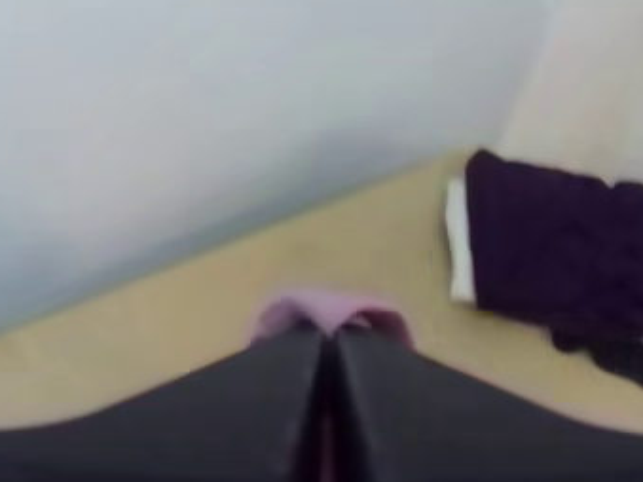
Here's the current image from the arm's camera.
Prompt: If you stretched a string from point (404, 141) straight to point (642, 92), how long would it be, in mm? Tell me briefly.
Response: Close to 1225 mm.

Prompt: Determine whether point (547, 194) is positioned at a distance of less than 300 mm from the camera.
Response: Nope

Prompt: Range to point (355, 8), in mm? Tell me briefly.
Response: 631 mm.

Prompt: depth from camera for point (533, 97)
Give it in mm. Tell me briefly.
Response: 1117 mm or so.

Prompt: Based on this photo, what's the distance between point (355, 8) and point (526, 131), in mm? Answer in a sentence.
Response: It's about 671 mm.

